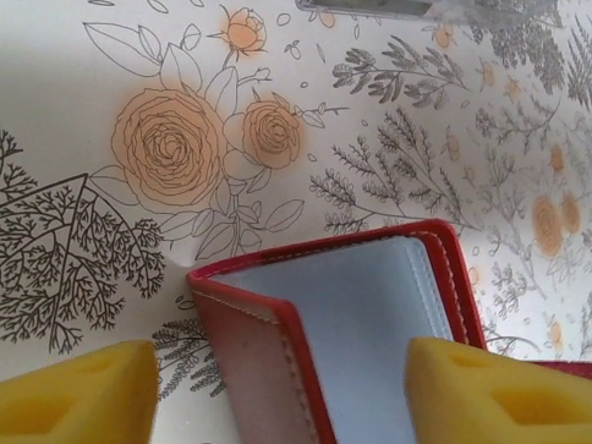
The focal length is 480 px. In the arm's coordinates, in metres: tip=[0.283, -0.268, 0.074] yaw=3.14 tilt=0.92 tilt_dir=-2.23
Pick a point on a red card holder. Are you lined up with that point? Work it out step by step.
Red card holder: at (257, 332)
Spot straight below the gripper: (282, 359)
Error right in the image ≈ 0.004 m
Error up in the image ≈ 0.004 m
Image right, in the arm's axes = (cos(yaw), sin(yaw)) = (cos(3.14), sin(3.14)) = (-1.000, 0.002)
Image up, in the arm's axes = (-sin(yaw), cos(yaw)) = (-0.002, -1.000)
Move = error right × image right + error up × image up = 0.004 × (-1.000, 0.002) + 0.004 × (-0.002, -1.000) = (-0.004, -0.004) m
New position = tip + move = (0.283, -0.268) + (-0.004, -0.004) = (0.279, -0.272) m
Length of the move = √((-0.004)² + (-0.004)²) = 0.006 m
Lined up (within 0.02 m)? 0.006 < 0.02, so yes
